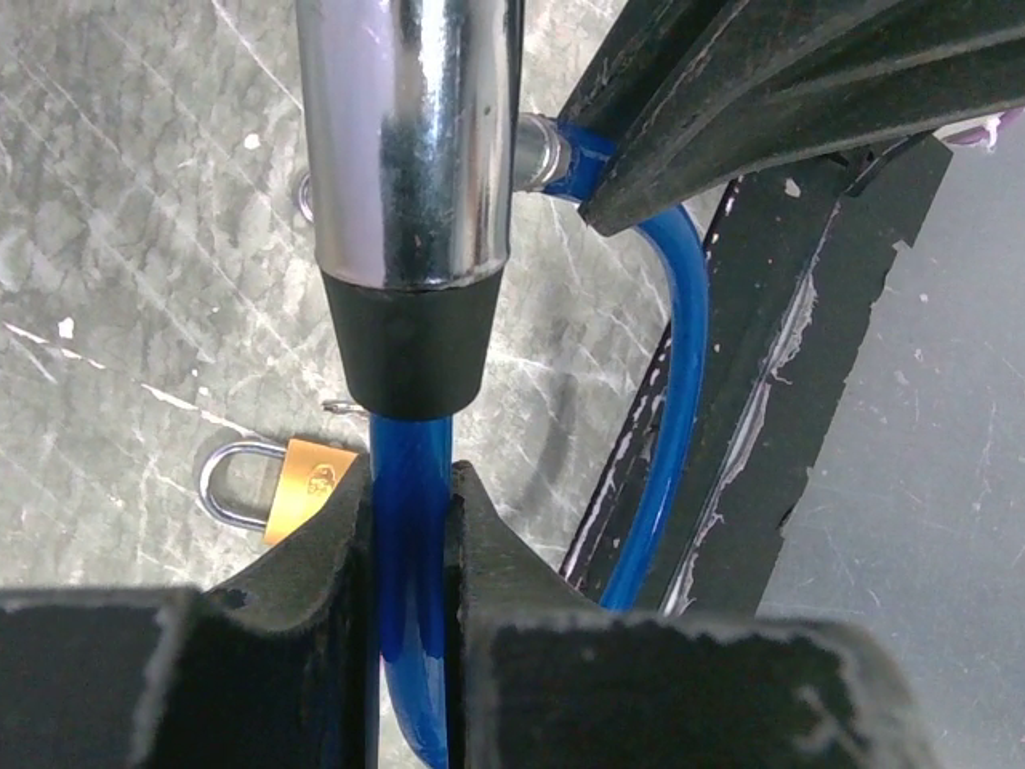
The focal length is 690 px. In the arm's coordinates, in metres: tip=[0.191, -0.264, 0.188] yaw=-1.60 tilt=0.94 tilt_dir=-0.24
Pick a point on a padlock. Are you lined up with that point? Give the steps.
Padlock: at (314, 468)
Spot straight below the gripper: (333, 433)
Offset right in the picture: about -0.010 m
Offset up in the picture: about -0.015 m
Picture right, in the arm's axes = (cos(yaw), sin(yaw)) = (cos(-1.60), sin(-1.60)) = (-0.029, -1.000)
Picture up, in the arm's axes = (-sin(yaw), cos(yaw)) = (1.000, -0.029)
Move = offset right * picture right + offset up * picture up = -0.010 * (-0.029, -1.000) + (-0.015) * (1.000, -0.029) = (-0.015, 0.010) m
Goal = tip + move = (0.191, -0.264) + (-0.015, 0.010) = (0.176, -0.254) m
Distance to move = sqrt((-0.015)^2 + 0.010^2) = 0.018 m
Lined up (within 0.02 m)? 0.018 < 0.02, so yes
